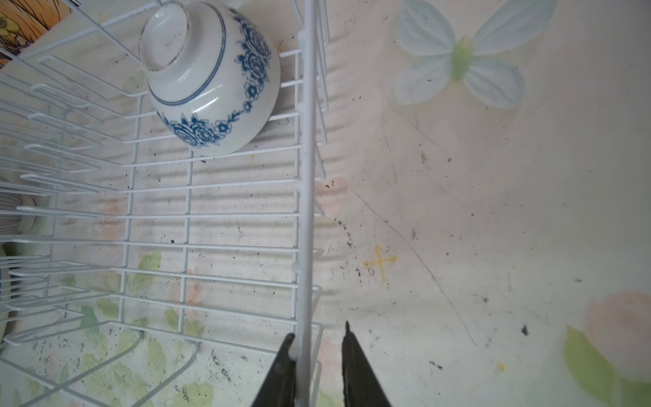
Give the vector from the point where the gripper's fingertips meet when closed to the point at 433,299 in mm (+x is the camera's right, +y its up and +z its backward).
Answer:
(83, -6, -69)

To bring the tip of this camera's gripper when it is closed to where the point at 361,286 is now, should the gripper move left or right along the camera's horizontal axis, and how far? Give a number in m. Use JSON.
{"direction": "right", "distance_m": 0.035}

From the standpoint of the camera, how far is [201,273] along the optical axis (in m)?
0.233

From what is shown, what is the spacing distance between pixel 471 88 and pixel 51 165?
1.775 ft

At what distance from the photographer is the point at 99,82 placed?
1.018ft

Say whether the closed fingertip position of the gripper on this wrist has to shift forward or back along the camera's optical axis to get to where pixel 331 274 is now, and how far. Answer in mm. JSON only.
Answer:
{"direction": "forward", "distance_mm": 94}

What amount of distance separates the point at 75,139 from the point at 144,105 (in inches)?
5.57

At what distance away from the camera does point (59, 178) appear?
0.328 metres

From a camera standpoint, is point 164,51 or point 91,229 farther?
point 91,229

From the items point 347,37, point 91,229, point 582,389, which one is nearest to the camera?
point 582,389

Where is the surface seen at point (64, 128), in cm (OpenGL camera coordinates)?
(-37.3, 12.1, -33.5)

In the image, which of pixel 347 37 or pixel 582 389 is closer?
pixel 582 389

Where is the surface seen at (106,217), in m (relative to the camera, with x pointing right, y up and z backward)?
(-0.263, -0.001, -0.282)

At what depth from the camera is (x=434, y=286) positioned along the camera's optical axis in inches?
6.45

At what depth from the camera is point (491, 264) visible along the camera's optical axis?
0.154 m

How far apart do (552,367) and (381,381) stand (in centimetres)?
10.5

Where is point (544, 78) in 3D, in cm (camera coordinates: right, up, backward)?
(15.1, 8.6, -15.2)

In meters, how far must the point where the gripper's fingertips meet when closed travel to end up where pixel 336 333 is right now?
0.098

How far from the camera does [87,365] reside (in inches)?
11.00

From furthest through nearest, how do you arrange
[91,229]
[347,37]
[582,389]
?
[91,229] → [347,37] → [582,389]

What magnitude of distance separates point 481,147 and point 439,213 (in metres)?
0.052

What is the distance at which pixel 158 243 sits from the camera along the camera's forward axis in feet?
0.831

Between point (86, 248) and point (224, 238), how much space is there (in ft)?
0.729

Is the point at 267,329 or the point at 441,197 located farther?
the point at 267,329

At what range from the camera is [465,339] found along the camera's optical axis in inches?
6.10

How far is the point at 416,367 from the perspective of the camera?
163 mm

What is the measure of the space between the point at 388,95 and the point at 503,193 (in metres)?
0.108
